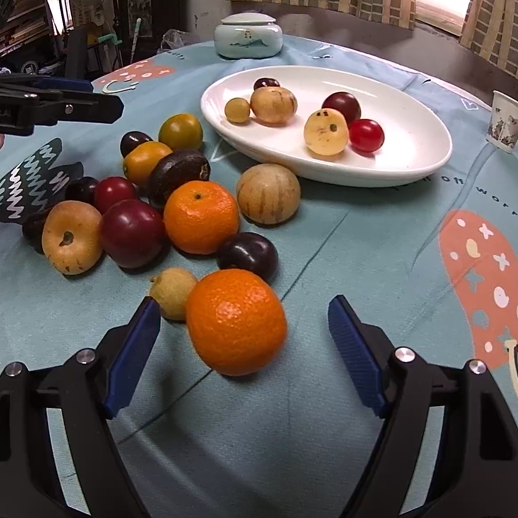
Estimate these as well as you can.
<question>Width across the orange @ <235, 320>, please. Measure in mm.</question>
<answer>approximately 38 mm</answer>
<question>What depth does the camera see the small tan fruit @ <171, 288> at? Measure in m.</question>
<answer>approximately 0.122 m</answer>
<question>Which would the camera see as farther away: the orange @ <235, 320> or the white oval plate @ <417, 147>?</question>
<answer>the white oval plate</answer>
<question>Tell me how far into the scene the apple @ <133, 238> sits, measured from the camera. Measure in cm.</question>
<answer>approximately 14.1 cm</answer>
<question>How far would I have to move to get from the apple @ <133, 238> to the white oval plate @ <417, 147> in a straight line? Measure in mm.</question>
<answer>approximately 266 mm</answer>
